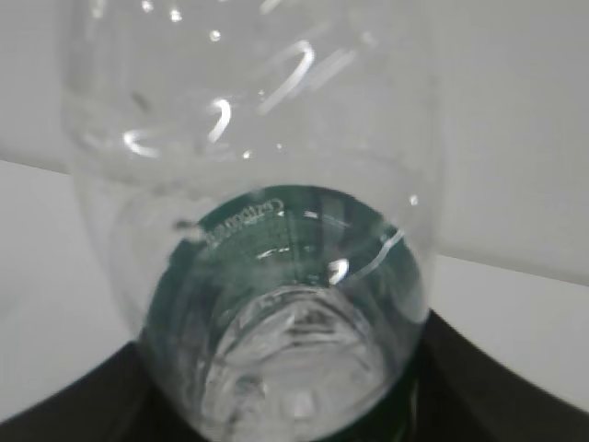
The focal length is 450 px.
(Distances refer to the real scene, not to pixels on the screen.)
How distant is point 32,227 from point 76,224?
41 millimetres

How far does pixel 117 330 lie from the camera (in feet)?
1.22

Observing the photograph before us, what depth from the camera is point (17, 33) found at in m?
0.48

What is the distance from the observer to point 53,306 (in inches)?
15.17

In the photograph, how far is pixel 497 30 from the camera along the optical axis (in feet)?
1.24

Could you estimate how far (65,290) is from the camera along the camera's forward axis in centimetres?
40.2

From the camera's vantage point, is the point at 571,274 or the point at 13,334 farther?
the point at 571,274

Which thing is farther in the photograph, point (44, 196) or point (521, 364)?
point (44, 196)

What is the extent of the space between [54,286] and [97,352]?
90 millimetres

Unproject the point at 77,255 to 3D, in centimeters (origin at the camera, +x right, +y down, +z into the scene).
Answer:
(-21.2, 5.0, 44.1)

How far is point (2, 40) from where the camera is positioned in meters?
0.48

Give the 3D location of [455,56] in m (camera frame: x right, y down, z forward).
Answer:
(0.138, -0.128, 0.395)

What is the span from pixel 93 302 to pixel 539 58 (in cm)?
43.2

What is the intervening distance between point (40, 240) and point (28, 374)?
163 millimetres

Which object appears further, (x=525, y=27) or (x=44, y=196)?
(x=44, y=196)

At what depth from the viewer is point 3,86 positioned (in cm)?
51.6

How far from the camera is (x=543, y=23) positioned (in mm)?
367

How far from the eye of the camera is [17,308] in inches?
14.93

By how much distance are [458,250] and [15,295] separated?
0.44 metres

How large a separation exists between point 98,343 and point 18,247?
156 millimetres

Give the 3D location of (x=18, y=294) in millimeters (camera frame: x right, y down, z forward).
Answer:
(-240, 77, 393)
